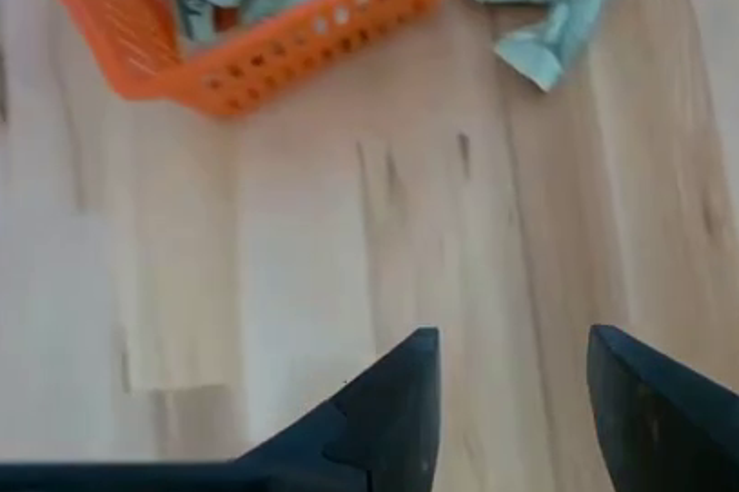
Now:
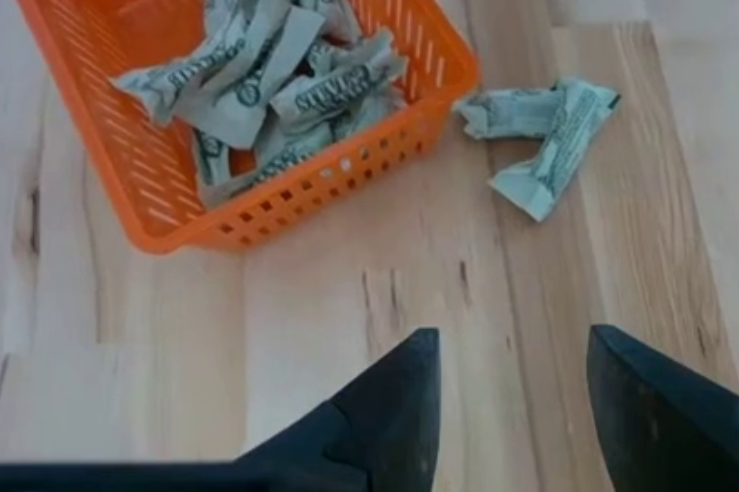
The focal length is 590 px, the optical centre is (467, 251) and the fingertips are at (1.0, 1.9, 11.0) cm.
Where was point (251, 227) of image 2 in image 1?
[239, 87]
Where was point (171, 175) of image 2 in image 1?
[148, 24]
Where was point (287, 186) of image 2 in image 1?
[277, 35]
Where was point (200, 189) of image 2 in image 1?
[180, 44]
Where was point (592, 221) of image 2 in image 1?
[600, 93]
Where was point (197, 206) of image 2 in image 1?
[176, 58]
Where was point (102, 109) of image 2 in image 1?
out of view
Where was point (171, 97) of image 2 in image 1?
out of view
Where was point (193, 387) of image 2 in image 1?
[182, 262]
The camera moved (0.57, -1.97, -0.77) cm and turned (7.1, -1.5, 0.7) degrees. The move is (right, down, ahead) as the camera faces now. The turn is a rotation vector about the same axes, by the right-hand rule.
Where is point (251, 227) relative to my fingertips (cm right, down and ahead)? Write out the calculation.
Same point in image 1: (239, 87)
Lens distortion: small
Without the rotation = (239, 87) rotated by (-7.1, 1.5, -0.7) degrees = (261, 167)
Parallax in y = 167 - 227 = -60 px
Pixels from centre = 167 - 251 = -84 px
Depth = (focal length * move down - pixels from centre * move ahead) / parallax = (590 * (-1.97) - (-84) * (-0.77)) / (-60) = (-1162.3 - 64.68) / (-60) = -1226.98 / (-60) = 20.4 cm
Right of the camera = (x - centre x) * depth / focal length = (251 - 467) * 20.4 / 590 = -7.5 cm
Down from the camera = (y - centre y) * depth / focal length = (227 - 251) * 20.4 / 590 = -0.8 cm
Offset = (right, down, depth) - fingertips = (-7.5, -0.8, 20.4) - (1.0, 1.9, 11.0) = (-8.5, -2.7, 9.4) cm
Is that point where the fingertips would close? no
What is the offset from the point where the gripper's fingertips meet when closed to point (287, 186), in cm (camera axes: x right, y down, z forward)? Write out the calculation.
Same point in image 1: (277, 35)
Lens distortion: small
Without the rotation = (277, 35) rotated by (-7.1, 1.5, -0.7) degrees = (298, 118)
Parallax in y = 118 - 186 = -68 px
Pixels from centre = 118 - 251 = -133 px
Depth = (focal length * move down - pixels from centre * move ahead) / parallax = (590 * (-1.97) - (-133) * (-0.77)) / (-68) = (-1162.3 - 102.41) / (-68) = -1264.71 / (-68) = 18.6 cm
Right of the camera = (x - centre x) * depth / focal length = (287 - 467) * 18.6 / 590 = -5.7 cm
Down from the camera = (y - centre y) * depth / focal length = (186 - 251) * 18.6 / 590 = -2.0 cm
Offset = (right, down, depth) - fingertips = (-5.7, -2.0, 18.6) - (1.0, 1.9, 11.0) = (-6.7, -3.9, 7.6) cm
Is that point where the fingertips would close? no
